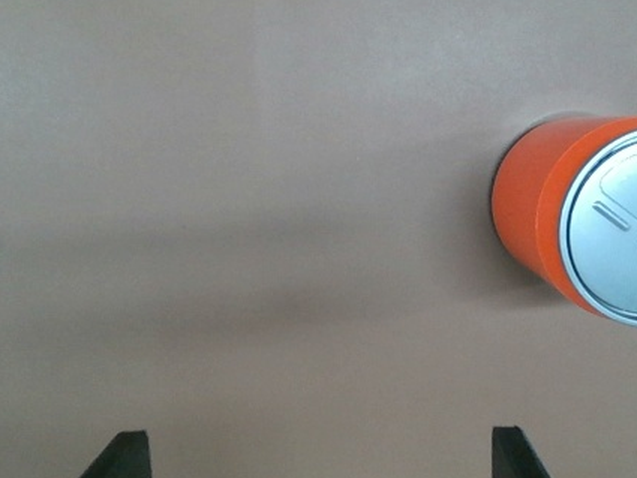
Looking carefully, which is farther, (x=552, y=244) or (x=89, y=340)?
(x=89, y=340)

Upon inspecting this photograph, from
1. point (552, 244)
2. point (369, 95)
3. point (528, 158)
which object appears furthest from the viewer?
point (369, 95)

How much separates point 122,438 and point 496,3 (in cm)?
59.4

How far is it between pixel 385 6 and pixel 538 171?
0.825 feet

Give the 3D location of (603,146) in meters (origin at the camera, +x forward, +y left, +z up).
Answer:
(0.439, -0.224, 0.073)

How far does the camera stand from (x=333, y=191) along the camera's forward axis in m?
0.661

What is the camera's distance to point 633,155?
43.5 cm

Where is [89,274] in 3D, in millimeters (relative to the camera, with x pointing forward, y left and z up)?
(704, 269, -42)

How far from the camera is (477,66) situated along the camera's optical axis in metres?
0.620

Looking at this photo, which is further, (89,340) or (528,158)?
(89,340)

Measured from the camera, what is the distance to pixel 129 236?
690 millimetres

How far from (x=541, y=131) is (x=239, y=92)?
1.079ft

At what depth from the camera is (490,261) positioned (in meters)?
0.663

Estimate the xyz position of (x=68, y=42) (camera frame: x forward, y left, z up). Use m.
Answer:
(0.651, 0.275, 0.216)

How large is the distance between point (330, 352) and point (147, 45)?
40.7cm

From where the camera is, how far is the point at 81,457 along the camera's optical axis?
2.472ft

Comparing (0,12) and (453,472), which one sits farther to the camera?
(453,472)

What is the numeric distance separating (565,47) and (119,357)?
63.0 cm

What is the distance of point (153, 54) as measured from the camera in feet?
2.119

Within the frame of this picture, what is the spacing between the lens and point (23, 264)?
70.8cm

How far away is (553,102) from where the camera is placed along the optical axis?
0.621 meters

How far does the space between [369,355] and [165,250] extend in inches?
10.65

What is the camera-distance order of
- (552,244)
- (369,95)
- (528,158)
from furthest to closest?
(369,95) → (528,158) → (552,244)
